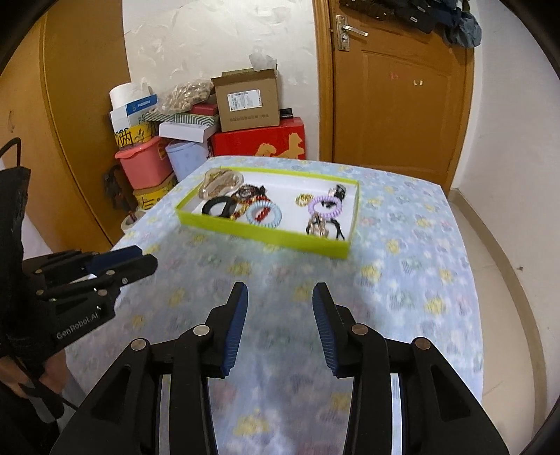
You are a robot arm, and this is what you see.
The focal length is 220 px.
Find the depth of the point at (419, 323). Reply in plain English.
It's 187 mm away.
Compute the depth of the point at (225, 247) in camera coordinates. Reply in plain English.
Maybe 301 mm.
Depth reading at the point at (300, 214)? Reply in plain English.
Around 336 mm.
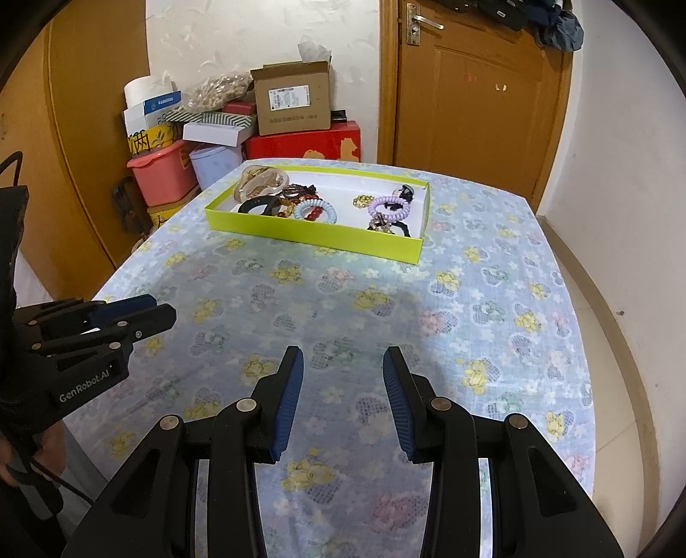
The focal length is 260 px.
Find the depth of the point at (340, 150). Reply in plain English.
It's 830 mm away.
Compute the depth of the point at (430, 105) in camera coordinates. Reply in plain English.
Maybe 793 mm.
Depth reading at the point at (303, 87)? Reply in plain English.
Around 660 mm.
